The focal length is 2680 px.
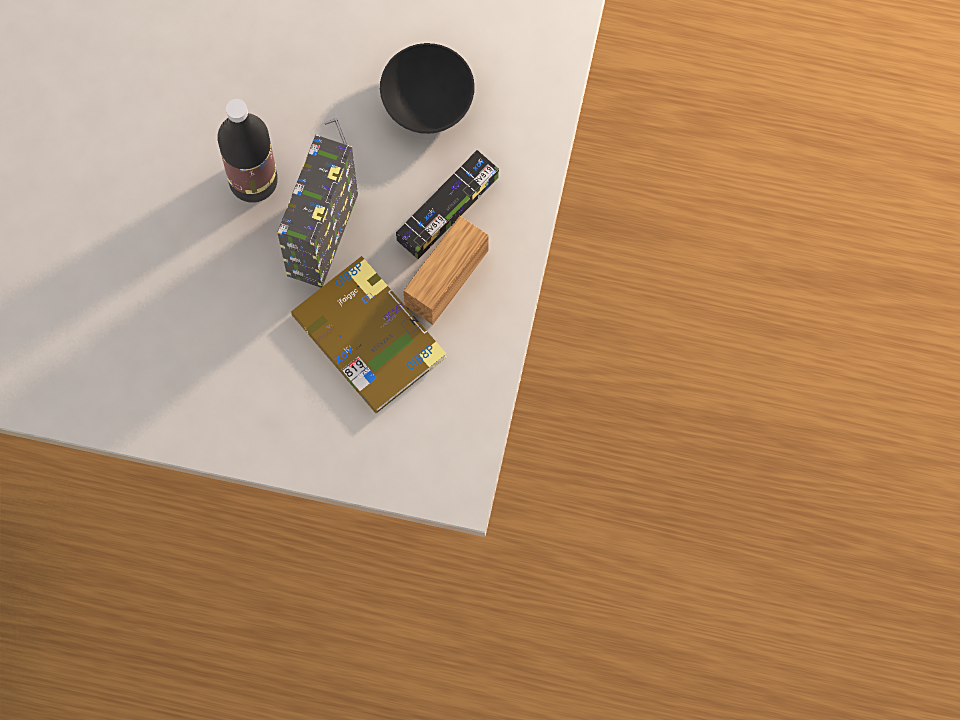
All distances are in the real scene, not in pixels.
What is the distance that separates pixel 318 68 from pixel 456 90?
0.220 m

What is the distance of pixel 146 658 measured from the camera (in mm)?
4800

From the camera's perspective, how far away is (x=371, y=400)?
4.025 m

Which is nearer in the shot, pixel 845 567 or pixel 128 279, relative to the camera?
pixel 128 279

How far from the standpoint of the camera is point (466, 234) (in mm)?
4036

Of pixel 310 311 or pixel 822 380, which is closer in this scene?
pixel 310 311

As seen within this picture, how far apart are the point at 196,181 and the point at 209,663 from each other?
1.049 m

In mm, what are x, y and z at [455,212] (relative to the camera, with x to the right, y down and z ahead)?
(-37, -225, 4085)

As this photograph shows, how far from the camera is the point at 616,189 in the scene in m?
5.044

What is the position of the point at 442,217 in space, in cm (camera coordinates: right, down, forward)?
(-5.7, -21.7, 408.2)

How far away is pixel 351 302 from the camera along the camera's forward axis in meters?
4.067

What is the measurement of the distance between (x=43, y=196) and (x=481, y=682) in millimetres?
1252

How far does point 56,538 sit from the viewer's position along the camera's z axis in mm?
4859

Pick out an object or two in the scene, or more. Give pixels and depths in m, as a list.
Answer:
- book (368,334): 4.054 m
- box (447,204): 4.088 m

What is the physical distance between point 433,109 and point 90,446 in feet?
2.439

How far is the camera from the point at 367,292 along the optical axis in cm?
407.2

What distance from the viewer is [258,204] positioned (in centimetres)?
413.2
